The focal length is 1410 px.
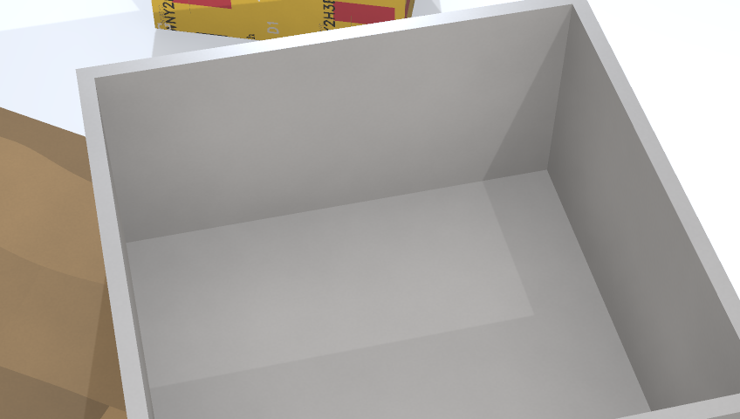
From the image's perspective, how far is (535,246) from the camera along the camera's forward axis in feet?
1.421

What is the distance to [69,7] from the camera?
0.508m

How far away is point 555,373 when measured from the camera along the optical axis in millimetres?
403

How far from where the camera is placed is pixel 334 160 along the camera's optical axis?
1.400 feet

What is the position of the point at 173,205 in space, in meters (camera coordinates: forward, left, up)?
(0.425, 0.059, 0.001)

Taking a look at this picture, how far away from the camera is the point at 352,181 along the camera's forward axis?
1.430 ft

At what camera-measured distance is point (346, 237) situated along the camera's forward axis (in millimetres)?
435

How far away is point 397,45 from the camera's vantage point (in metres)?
0.397

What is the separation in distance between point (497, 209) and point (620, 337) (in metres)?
0.059

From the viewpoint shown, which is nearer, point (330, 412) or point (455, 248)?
point (330, 412)

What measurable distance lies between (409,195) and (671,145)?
0.297 ft

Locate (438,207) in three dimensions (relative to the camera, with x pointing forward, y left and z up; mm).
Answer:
(443, -21, 1)

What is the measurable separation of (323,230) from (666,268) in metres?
0.116

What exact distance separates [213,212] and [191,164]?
0.076ft

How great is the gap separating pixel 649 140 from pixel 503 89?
2.60 inches

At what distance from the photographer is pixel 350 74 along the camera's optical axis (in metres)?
0.401

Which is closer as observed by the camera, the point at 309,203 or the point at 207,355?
the point at 207,355

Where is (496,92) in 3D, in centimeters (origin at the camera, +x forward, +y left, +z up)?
(42.1, -3.8, 3.5)

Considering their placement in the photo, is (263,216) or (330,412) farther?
(263,216)

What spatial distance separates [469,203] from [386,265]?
0.120 ft

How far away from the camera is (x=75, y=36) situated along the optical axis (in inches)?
19.60
